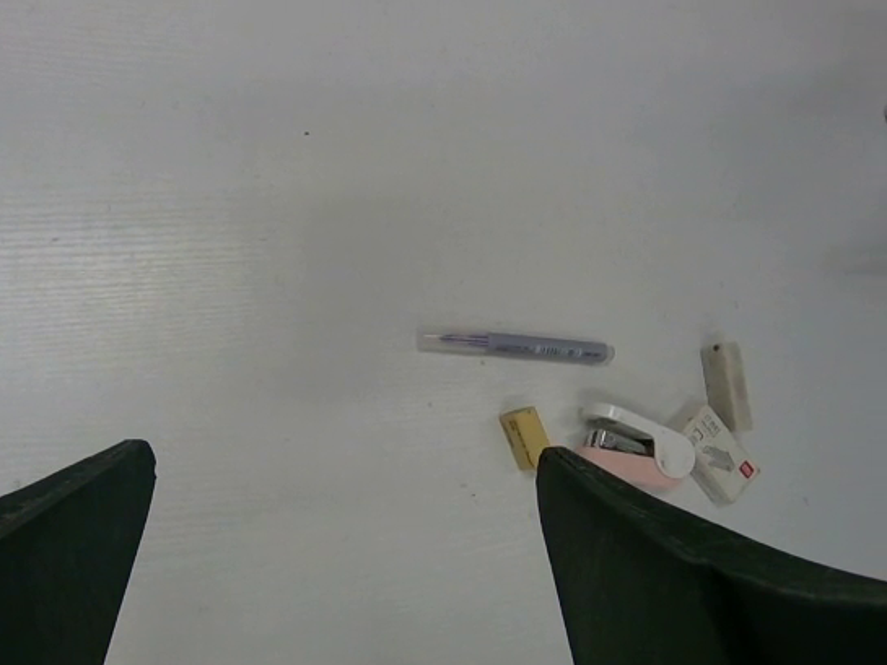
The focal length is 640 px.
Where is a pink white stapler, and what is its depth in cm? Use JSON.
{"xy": [651, 456], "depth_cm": 34.8}
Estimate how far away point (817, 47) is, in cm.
45.0
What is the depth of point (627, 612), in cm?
9.8
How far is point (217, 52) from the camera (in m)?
0.343
